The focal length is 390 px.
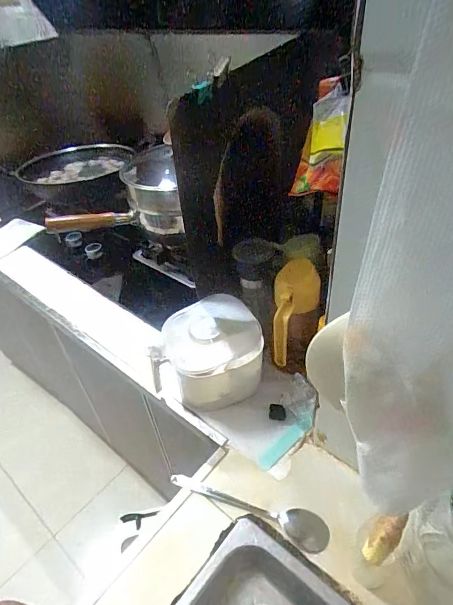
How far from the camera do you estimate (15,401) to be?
1770 mm

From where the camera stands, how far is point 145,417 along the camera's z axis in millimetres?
1253

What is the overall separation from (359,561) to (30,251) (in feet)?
3.173

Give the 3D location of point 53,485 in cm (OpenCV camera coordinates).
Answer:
(-62.2, 65.9, 140.7)

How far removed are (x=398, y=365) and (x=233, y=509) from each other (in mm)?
348

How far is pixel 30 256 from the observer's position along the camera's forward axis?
1002 mm

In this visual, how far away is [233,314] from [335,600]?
1.164 feet

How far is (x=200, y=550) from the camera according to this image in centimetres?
45.2

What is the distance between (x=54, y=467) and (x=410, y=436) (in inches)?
60.51

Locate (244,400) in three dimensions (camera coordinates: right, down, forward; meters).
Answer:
(0.028, 0.150, 0.602)

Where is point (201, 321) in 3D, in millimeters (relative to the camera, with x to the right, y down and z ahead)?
(-37, 28, 590)

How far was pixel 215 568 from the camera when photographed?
0.430 m

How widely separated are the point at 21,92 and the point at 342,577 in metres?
1.800

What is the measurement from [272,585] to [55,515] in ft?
3.725

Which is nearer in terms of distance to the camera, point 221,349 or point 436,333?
point 436,333

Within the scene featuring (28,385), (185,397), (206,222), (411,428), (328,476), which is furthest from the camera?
(28,385)

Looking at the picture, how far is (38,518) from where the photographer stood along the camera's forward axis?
131.1 cm

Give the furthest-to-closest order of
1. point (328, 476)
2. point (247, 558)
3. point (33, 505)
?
1. point (33, 505)
2. point (328, 476)
3. point (247, 558)

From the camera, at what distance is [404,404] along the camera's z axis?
0.224 m

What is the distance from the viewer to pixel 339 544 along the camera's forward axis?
43.5cm

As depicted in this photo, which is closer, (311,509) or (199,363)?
(311,509)

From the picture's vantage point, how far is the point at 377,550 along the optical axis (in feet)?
1.167

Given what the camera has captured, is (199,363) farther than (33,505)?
No
